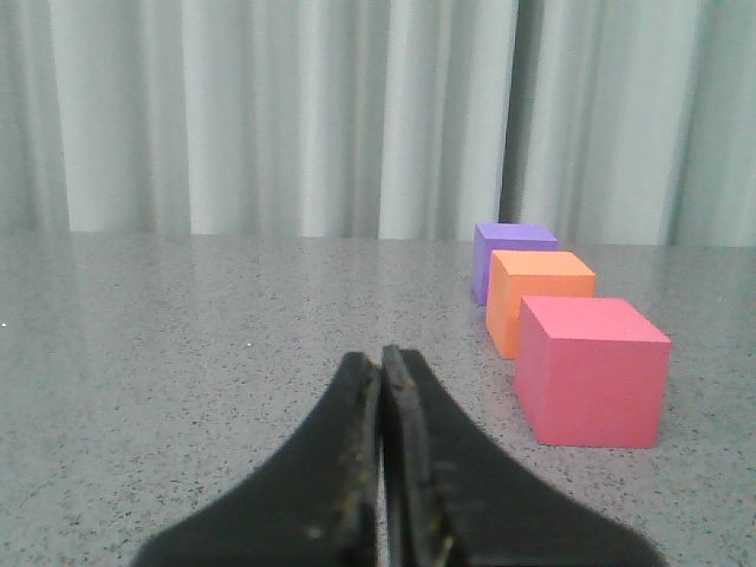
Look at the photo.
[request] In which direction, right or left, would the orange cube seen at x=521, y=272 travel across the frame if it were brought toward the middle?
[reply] Left
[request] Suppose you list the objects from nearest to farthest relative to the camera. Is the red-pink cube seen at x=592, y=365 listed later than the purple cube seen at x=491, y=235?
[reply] No
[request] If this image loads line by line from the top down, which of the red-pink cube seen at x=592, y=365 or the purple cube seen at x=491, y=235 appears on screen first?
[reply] The purple cube
